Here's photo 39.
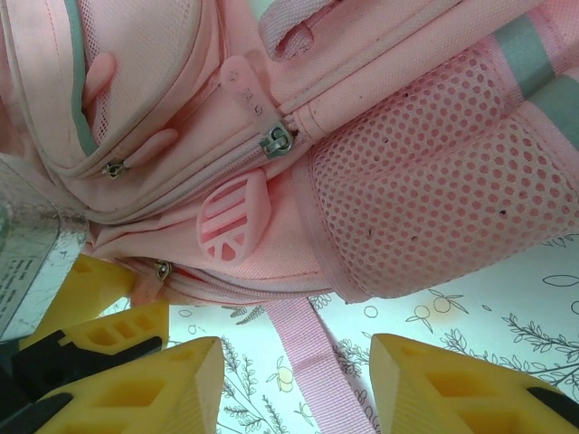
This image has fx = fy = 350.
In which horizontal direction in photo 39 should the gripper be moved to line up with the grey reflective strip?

Right.

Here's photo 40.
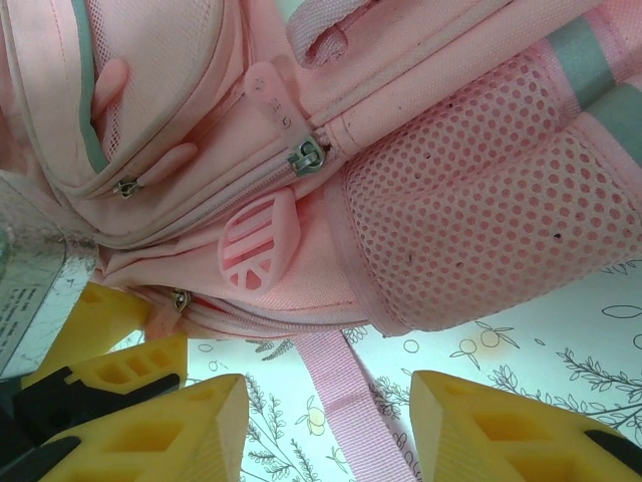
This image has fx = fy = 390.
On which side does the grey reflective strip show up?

Right.

